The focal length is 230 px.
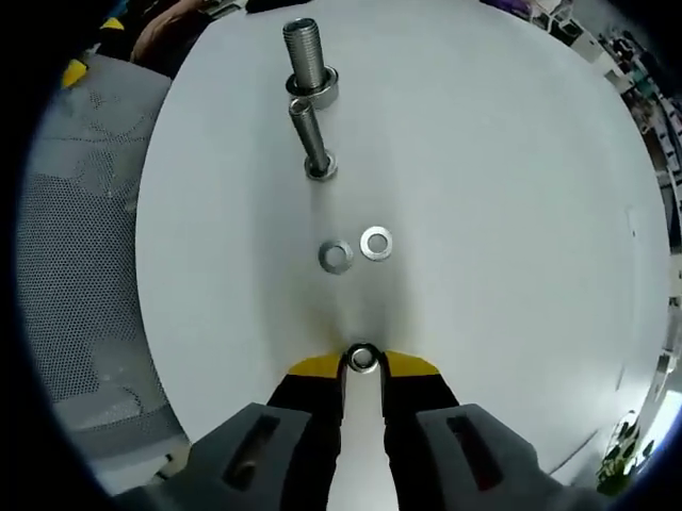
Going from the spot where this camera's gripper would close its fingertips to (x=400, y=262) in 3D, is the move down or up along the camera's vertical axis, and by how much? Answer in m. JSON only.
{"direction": "up", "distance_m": 0.050}

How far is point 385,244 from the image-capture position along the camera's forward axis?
0.127 m

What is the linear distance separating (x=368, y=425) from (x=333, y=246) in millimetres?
123

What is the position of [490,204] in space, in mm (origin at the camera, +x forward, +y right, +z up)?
(128, 91, 32)

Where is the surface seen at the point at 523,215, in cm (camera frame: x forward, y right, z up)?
(12.7, 12.2, 2.7)

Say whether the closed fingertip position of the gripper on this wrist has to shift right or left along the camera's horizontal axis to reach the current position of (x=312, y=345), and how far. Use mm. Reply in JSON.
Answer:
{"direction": "left", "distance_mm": 36}

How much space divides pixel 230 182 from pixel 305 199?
0.188ft

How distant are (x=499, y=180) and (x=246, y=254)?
6.96 inches

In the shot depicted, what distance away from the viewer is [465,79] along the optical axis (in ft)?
0.449

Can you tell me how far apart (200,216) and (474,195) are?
0.187m

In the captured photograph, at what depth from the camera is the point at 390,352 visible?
105 mm

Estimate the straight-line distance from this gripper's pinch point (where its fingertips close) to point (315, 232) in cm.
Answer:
7.5

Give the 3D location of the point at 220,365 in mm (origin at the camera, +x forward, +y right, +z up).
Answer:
(123, -95, -80)

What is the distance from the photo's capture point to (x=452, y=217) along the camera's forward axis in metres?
0.127

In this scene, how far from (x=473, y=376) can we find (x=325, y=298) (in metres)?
0.114

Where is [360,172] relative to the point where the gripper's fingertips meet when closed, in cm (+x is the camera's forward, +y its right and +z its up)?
(0.2, -0.8, 10.3)

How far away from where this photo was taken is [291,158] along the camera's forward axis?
0.431ft

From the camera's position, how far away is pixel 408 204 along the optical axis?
5.04 inches

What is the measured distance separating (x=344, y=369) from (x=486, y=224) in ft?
0.399

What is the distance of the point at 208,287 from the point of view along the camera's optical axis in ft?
0.415

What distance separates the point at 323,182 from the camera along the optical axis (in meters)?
0.129

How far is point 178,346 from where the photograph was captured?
0.406ft
